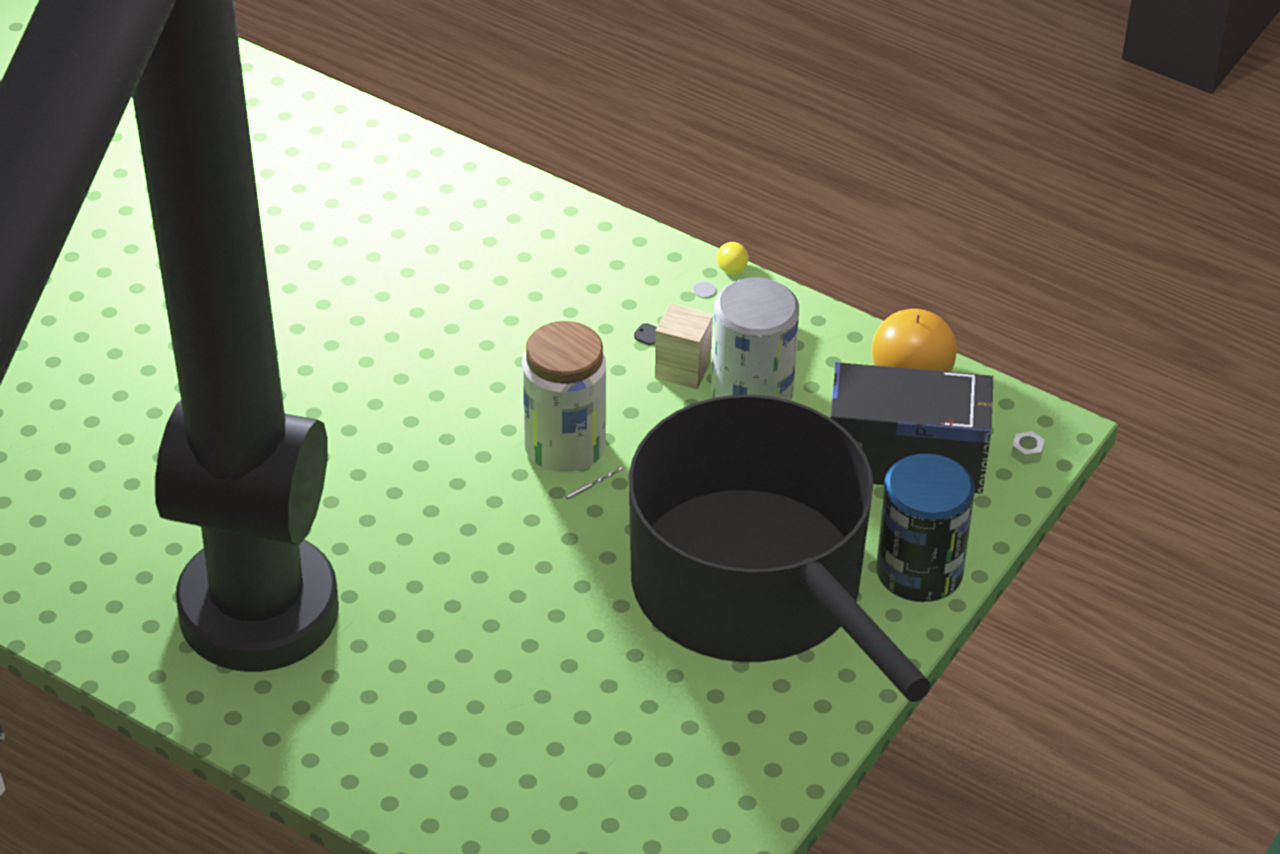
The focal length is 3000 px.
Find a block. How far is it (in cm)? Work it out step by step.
Position in the image: (683, 346)
Opposite edges: (674, 382), (692, 309)
Size in the image = √((692 − 674)² + (382 − 309)²) = 75 px
Actual size ≈ 6.8 cm
Distance = focal length × actual size / size in the image = 3000 × 6.8 / 75 = 272.0 cm
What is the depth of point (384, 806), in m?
2.357
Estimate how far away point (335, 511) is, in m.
2.578
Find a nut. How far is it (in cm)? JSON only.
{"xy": [1027, 442], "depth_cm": 264.0}
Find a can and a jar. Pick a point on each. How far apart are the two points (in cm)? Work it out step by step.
Can: pixel (924, 527), depth ≈ 244.4 cm
Jar: pixel (564, 396), depth ≈ 254.0 cm
Offset in the image plane ≈ 31.4 cm
Depth offset = 254.0 − 244.4 = 9.6 cm
Total distance = √(offset in the image plane² + depth offset²) = √(31.4² + 9.6²) = 32.8 cm
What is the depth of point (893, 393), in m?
2.575
